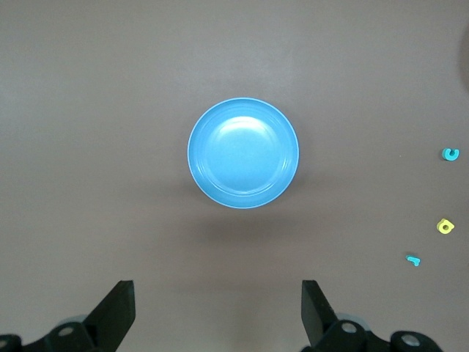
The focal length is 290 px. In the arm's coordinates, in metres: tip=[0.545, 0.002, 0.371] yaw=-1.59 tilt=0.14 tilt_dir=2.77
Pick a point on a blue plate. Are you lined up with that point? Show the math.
Blue plate: at (243, 153)
Where the gripper would land: (240, 168)
Gap right in the image ≈ 0.005 m
Gap up in the image ≈ 0.026 m
Image right, in the arm's axes = (cos(yaw), sin(yaw)) = (cos(-1.59), sin(-1.59)) = (-0.019, -1.000)
Image up, in the arm's axes = (-sin(yaw), cos(yaw)) = (1.000, -0.019)
Move = gap right * image right + gap up * image up = 0.005 * (-0.019, -1.000) + 0.026 * (1.000, -0.019) = (0.026, -0.005) m
Goal = tip + move = (0.545, 0.002) + (0.026, -0.005) = (0.571, -0.003) m
Distance to move = sqrt(0.026^2 + (-0.005)^2) = 0.026 m
Lined up (within 0.02 m)? 0.026 >= 0.02, so no
